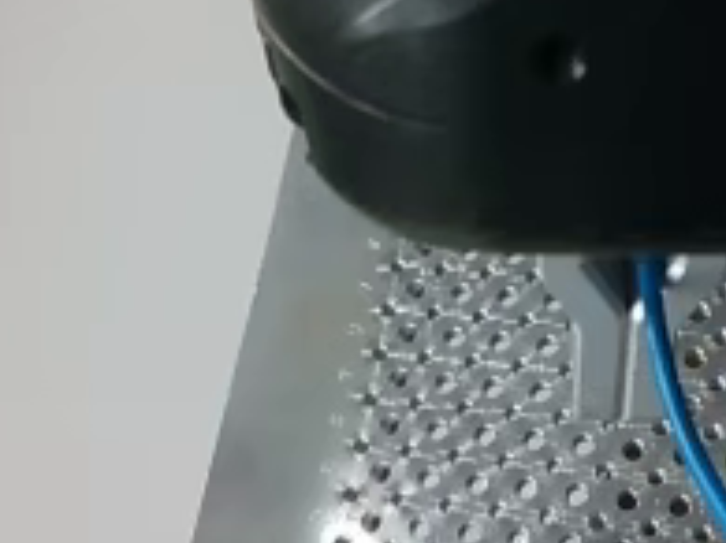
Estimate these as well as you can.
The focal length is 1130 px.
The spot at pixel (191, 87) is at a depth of 22.8 inches.
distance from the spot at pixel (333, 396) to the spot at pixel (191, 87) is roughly 7.5 inches
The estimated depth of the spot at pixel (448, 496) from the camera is 17.5 inches.
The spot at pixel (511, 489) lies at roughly 17.2 inches from the camera.
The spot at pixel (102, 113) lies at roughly 23.1 inches from the camera.
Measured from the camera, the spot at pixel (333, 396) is 18.7 inches away.
